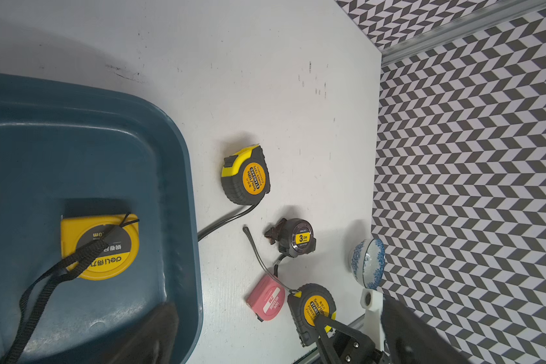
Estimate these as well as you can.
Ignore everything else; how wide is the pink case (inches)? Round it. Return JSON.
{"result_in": 2}
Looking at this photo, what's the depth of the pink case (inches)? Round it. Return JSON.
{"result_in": 14}
